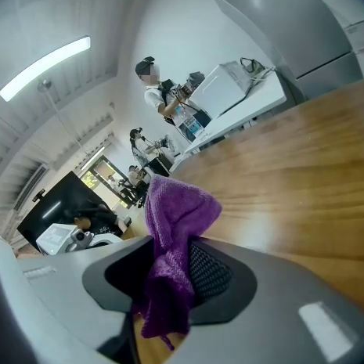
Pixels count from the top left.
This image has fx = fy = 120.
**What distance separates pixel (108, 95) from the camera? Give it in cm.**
approximately 243.9 centimeters

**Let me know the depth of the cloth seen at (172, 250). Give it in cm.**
approximately 9.3 centimeters

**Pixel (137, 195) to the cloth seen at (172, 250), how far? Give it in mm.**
approximately 3548 millimeters

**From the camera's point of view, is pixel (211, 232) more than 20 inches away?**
no

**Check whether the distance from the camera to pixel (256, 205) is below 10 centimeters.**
no

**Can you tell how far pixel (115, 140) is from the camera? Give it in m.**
approximately 4.229 meters

